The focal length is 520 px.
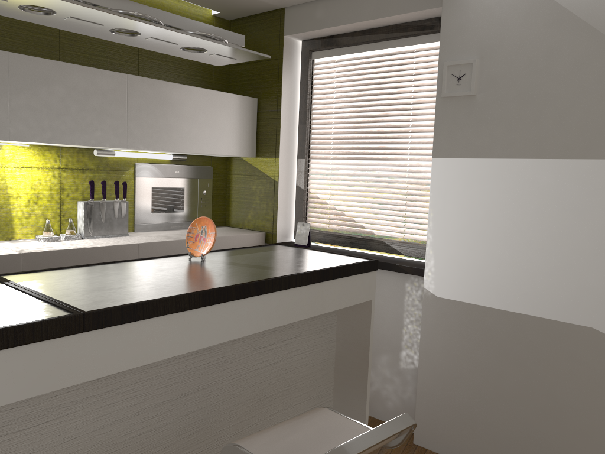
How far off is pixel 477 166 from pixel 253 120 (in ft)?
5.76

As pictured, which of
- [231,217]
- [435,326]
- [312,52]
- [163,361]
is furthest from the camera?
[231,217]

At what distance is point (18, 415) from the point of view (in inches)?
59.6

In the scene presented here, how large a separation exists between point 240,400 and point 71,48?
230 cm

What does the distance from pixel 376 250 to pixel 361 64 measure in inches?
48.9

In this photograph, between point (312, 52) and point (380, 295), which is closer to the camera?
point (380, 295)

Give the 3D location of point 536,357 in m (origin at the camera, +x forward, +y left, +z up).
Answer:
(2.57, -1.15, -0.64)

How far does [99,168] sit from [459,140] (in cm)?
219

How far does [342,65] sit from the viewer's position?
3.59 metres

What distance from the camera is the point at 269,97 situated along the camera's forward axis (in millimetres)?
3793

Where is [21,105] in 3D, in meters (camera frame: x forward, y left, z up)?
(2.63, 1.41, 0.61)

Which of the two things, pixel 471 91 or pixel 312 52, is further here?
pixel 312 52

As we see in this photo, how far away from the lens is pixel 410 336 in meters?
3.14

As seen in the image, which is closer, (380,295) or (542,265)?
(542,265)

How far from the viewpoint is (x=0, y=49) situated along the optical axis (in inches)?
111

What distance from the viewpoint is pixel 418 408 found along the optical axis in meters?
3.00

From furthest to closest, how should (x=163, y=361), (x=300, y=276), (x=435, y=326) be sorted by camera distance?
(x=435, y=326), (x=300, y=276), (x=163, y=361)

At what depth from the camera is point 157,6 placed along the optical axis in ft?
11.6

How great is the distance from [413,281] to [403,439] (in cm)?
162

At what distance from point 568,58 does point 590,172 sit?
54 centimetres

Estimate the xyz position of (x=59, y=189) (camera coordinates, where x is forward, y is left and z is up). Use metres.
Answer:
(3.15, 1.46, 0.23)

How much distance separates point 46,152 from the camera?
3065 mm

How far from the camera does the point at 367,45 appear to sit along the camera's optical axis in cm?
344
